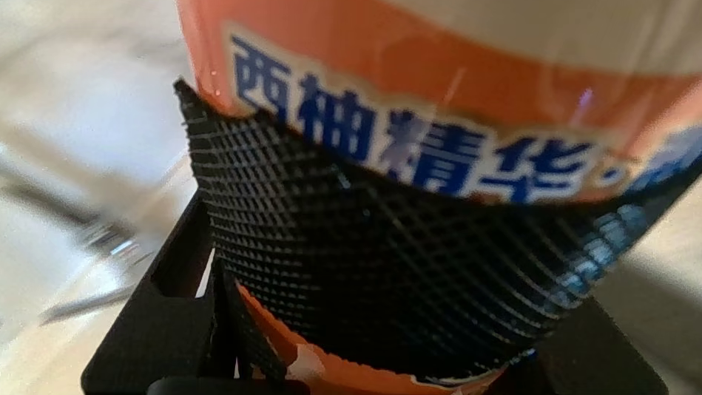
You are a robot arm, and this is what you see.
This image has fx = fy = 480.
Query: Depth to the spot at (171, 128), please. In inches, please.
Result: 18.9 in.
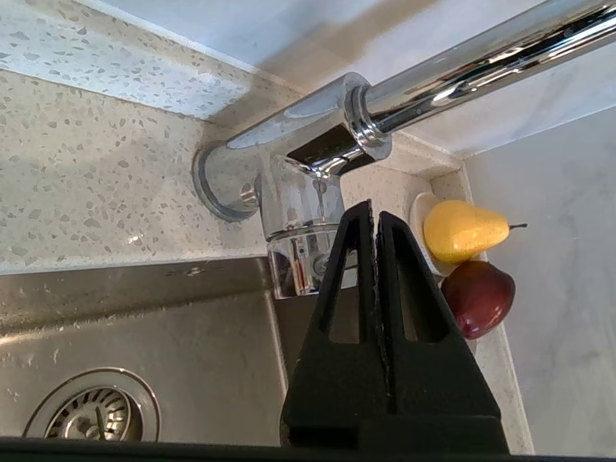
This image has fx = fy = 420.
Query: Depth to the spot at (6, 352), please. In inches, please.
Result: 13.6 in.
